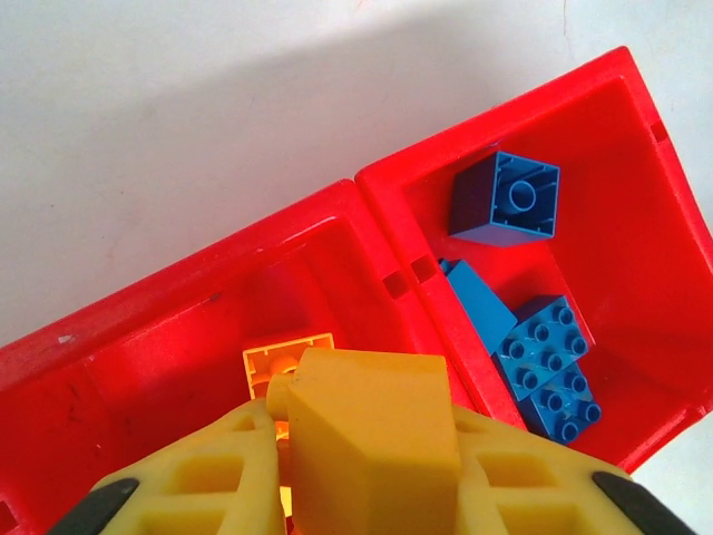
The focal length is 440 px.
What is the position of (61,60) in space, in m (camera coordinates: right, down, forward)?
(-0.122, -0.085, 0.179)

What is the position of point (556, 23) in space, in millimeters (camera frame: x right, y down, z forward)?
(117, -142, 254)

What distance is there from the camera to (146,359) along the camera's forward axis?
178 millimetres

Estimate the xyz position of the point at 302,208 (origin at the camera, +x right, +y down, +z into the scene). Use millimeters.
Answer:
(-16, -16, 125)

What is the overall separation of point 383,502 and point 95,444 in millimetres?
127

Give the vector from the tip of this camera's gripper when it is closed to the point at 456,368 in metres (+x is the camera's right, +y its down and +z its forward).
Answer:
(0.029, -0.004, 0.040)

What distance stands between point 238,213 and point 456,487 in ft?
0.52

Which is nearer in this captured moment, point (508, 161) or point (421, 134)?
point (508, 161)

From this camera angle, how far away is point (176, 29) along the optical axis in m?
0.19

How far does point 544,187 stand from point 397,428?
0.519 ft

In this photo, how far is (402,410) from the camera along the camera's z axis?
71mm

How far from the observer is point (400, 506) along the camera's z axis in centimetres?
6.4

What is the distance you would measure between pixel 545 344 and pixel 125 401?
0.19m

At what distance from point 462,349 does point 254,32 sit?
0.17 m

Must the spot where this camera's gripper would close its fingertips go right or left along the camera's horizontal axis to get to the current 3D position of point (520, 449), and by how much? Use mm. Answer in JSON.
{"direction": "right", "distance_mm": 25}

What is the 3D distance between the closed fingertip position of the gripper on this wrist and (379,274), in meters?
0.05

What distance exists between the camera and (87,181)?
0.587 ft

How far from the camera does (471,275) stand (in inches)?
7.37

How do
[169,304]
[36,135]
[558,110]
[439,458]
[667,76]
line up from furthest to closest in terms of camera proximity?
[667,76] → [36,135] → [558,110] → [169,304] → [439,458]

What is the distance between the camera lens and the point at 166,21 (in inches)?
7.56

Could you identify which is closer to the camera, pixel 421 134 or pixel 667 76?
pixel 421 134

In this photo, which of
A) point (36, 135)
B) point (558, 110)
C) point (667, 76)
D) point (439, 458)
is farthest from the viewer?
point (667, 76)

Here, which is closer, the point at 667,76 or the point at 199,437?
the point at 199,437

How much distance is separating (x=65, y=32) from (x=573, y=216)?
0.24 metres

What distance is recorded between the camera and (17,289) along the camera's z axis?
0.555ft

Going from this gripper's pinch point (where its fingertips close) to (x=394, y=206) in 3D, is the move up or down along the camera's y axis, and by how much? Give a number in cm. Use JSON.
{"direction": "up", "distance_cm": 5.3}

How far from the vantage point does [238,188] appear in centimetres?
19.6
